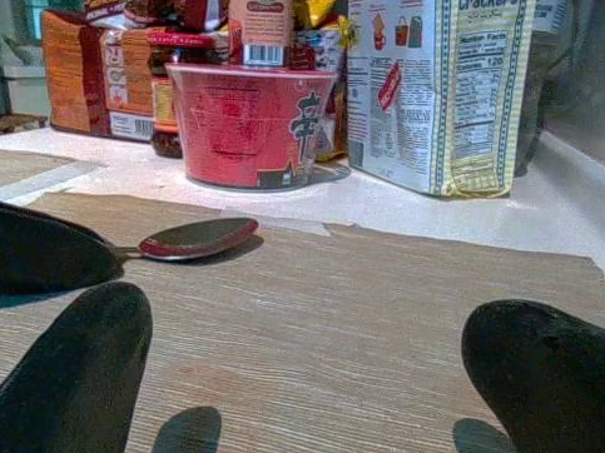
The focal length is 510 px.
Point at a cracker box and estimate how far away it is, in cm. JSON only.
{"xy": [454, 81], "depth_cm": 34.6}
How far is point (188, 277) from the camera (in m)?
0.223
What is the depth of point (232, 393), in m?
0.149
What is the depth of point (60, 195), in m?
0.332
